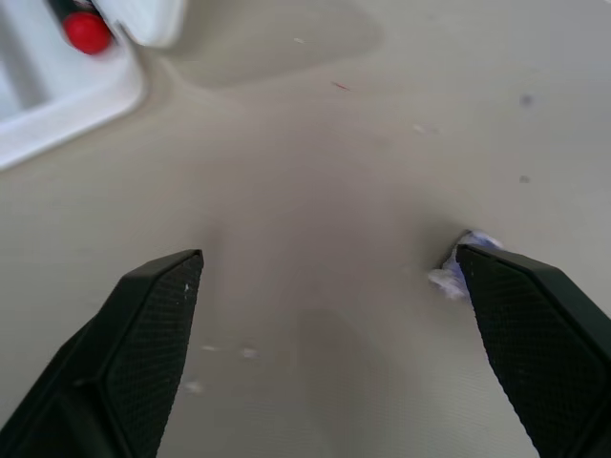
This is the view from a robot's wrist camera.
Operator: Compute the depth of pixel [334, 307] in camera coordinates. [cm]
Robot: 11.8 centimeters
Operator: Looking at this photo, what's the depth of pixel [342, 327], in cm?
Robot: 11.3 centimeters
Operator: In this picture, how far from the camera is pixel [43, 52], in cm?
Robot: 16.9 centimeters
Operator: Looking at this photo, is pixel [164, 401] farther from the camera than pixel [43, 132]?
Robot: No
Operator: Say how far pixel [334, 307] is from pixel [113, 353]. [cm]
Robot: 7.2 centimeters
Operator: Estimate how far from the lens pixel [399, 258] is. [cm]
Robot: 12.9 centimeters
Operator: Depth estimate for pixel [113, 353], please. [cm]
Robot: 5.8 centimeters
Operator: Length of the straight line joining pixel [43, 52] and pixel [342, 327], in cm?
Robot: 17.9 centimeters
